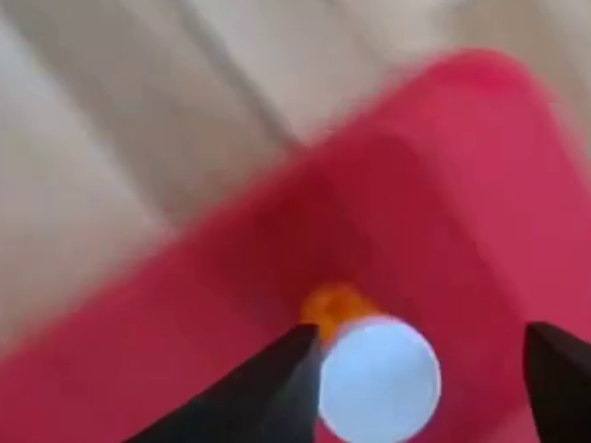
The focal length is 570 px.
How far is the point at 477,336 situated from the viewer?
174 mm

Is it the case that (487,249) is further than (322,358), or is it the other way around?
(487,249)

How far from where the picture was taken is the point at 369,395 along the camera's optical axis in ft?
0.338

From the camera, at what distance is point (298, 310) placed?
0.172 meters

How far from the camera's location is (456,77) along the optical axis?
16.7cm

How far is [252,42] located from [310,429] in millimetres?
114

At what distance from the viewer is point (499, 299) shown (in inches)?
6.84

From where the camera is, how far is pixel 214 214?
0.171 m

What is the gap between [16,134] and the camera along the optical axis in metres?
0.167

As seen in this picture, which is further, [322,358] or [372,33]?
[372,33]

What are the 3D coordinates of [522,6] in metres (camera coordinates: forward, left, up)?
(0.166, -0.069, 0.066)

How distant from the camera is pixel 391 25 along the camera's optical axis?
16.6 centimetres

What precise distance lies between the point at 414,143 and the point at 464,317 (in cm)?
5.8

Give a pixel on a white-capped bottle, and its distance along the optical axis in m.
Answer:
(378, 381), 0.103 m

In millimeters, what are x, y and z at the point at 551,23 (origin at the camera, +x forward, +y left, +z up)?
(167, -79, 62)

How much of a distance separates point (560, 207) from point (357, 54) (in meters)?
0.081

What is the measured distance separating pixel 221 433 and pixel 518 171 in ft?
0.453
